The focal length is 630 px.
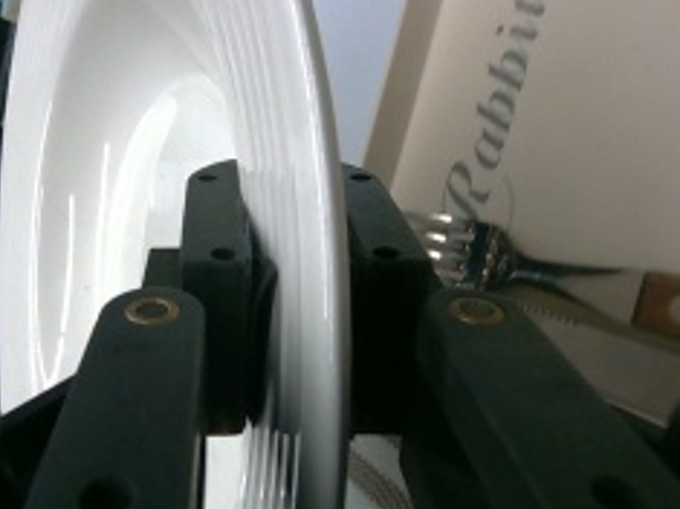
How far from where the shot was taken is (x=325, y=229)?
74 millimetres

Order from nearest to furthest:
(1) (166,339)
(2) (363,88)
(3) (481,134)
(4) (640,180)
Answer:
1. (1) (166,339)
2. (4) (640,180)
3. (3) (481,134)
4. (2) (363,88)

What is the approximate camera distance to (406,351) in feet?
0.28

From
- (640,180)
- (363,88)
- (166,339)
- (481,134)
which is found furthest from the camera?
(363,88)

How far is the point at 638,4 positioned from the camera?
0.18 m

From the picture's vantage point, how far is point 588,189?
0.18 m

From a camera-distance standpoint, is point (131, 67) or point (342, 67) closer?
point (131, 67)

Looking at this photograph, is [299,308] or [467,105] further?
[467,105]

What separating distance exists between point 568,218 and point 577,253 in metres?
0.01

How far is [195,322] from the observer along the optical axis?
0.07 m

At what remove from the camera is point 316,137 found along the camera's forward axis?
0.07 meters

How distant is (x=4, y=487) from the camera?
0.193 ft

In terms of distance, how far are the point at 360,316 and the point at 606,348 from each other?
104 mm

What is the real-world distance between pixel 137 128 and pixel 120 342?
0.13m

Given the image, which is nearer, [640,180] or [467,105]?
[640,180]

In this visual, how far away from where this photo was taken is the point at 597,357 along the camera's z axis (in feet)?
0.55

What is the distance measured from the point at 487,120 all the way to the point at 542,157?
0.03 metres

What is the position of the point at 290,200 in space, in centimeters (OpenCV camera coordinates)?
(-0.7, -0.7, 8.1)

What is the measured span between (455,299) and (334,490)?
0.090 ft

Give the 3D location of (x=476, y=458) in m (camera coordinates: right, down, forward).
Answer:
(0.013, 0.020, 0.064)

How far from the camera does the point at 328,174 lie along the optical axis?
75mm

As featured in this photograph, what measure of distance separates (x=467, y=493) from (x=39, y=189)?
0.587ft

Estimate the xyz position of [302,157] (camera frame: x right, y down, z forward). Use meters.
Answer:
(-0.005, -0.012, 0.077)
